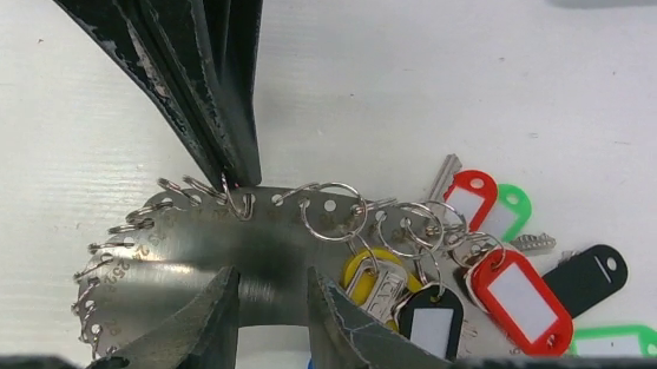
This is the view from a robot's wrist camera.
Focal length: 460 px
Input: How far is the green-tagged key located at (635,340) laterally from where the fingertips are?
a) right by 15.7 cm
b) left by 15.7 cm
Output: a)
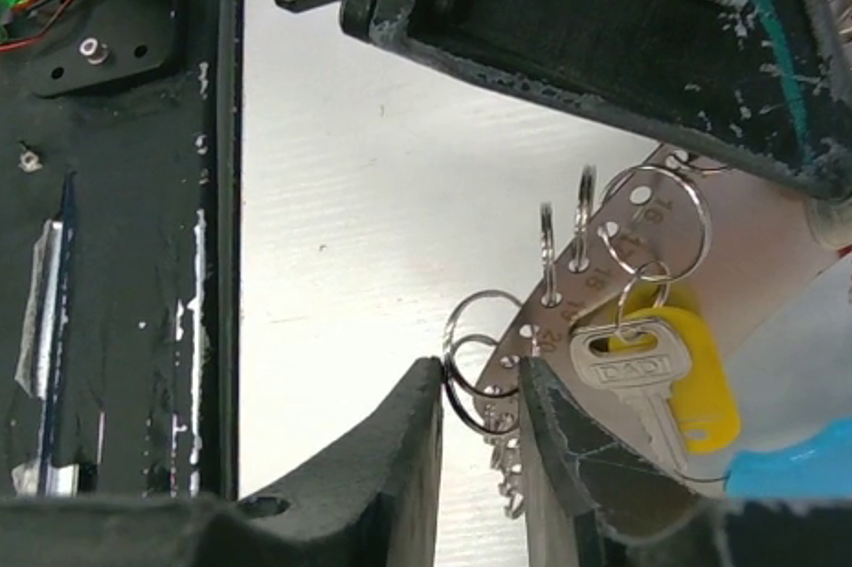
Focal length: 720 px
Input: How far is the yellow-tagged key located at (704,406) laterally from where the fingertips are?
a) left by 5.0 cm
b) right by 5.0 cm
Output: b)
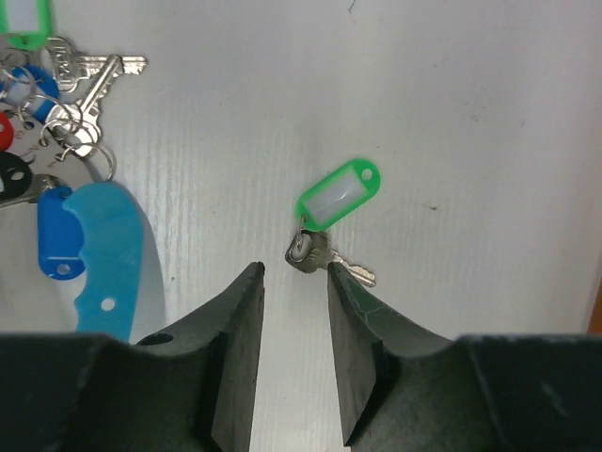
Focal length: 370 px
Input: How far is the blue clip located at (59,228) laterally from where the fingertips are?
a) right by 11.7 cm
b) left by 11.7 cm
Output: b)
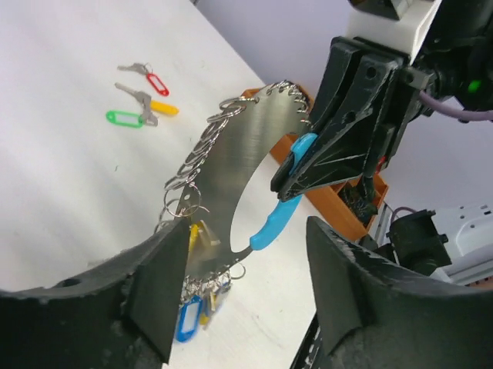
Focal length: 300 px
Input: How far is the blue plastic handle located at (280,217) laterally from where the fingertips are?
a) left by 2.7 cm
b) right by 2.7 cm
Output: b)
